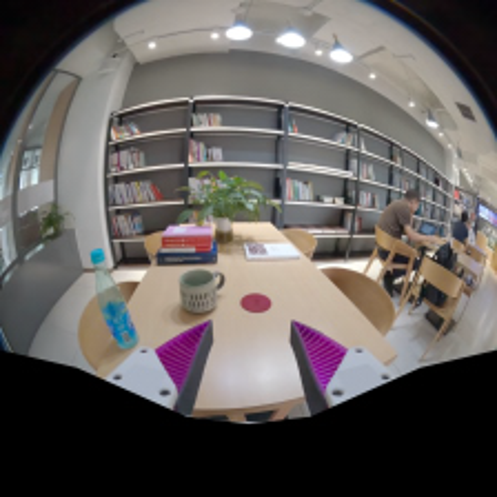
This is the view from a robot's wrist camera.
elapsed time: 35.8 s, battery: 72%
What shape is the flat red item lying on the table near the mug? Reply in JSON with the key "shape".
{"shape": "round"}
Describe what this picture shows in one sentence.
A gripper with purple ridged fingers faces a wooden table with a mug, a bottle, books and a leafy plant, in a room lined with bookshelves where people are sitting.
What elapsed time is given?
The elapsed time is 35.8 s.
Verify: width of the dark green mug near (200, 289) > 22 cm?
no
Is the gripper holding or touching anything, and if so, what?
The gripper is open and isn't holding anything.
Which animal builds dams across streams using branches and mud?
The beaver
